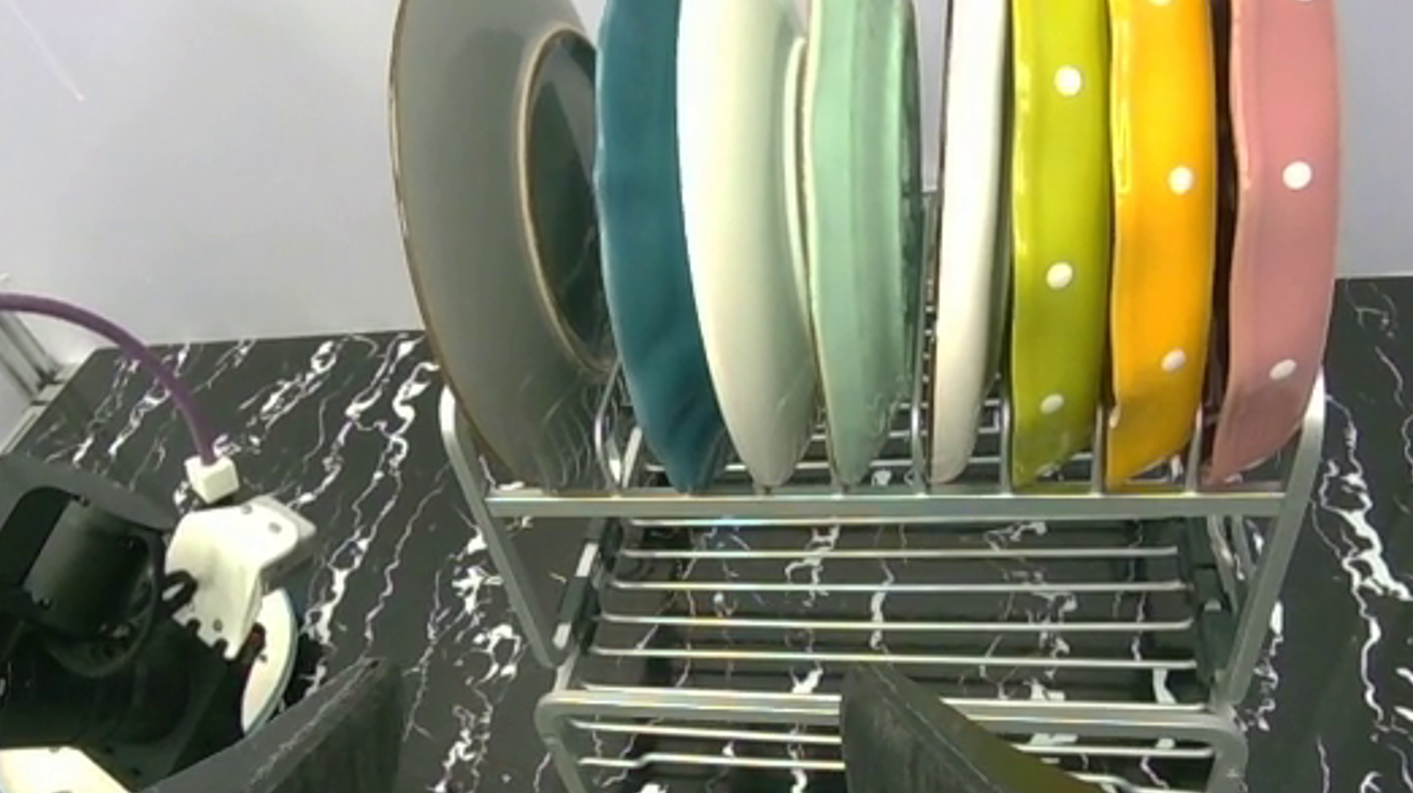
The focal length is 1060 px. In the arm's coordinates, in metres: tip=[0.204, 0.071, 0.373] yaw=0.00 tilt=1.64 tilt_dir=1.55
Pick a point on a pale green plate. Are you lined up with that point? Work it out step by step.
Pale green plate: at (1062, 177)
Where the gripper would land if lowered straight down: below the image
Gap right in the image: about 0.109 m
Gap up in the image: about 0.170 m
Image right, in the arm's axes = (cos(yaw), sin(yaw)) = (cos(0.00), sin(0.00)) = (1.000, 0.000)
Image up, in the arm's axes = (-sin(yaw), cos(yaw)) = (0.000, 1.000)
Move = gap right * image right + gap up * image up = 0.109 * (1.000, 0.000) + 0.170 * (0.000, 1.000) = (0.109, 0.170) m
Goal = tip + move = (0.204, 0.071) + (0.109, 0.170) = (0.313, 0.241) m
Distance to move = sqrt(0.109^2 + 0.170^2) = 0.202 m
Lined up (within 0.02 m)? 0.202 >= 0.02, so no
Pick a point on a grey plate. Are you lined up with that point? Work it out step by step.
Grey plate: at (491, 50)
Where the gripper would land if lowered straight down: below the image
Gap right in the image: about -0.046 m
Gap up in the image: about 0.271 m
Image right, in the arm's axes = (cos(yaw), sin(yaw)) = (cos(0.00), sin(0.00)) = (1.000, 0.000)
Image up, in the arm's axes = (-sin(yaw), cos(yaw)) = (0.000, 1.000)
Move = gap right * image right + gap up * image up = -0.046 * (1.000, 0.000) + 0.271 * (0.000, 1.000) = (-0.046, 0.271) m
Goal = tip + move = (0.204, 0.071) + (-0.046, 0.271) = (0.158, 0.342) m
Distance to move = sqrt((-0.046)^2 + 0.271^2) = 0.275 m
Lined up (within 0.02 m)? 0.275 >= 0.02, so no
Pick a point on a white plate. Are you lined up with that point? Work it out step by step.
White plate: at (743, 41)
Where the gripper would land if lowered straight down: below the image
Gap right in the image: about 0.035 m
Gap up in the image: about 0.236 m
Image right, in the arm's axes = (cos(yaw), sin(yaw)) = (cos(0.00), sin(0.00)) = (1.000, 0.000)
Image up, in the arm's axes = (-sin(yaw), cos(yaw)) = (0.000, 1.000)
Move = gap right * image right + gap up * image up = 0.035 * (1.000, 0.000) + 0.236 * (0.000, 1.000) = (0.035, 0.236) m
Goal = tip + move = (0.204, 0.071) + (0.035, 0.236) = (0.239, 0.307) m
Distance to move = sqrt(0.035^2 + 0.236^2) = 0.239 m
Lined up (within 0.02 m)? 0.239 >= 0.02, so no
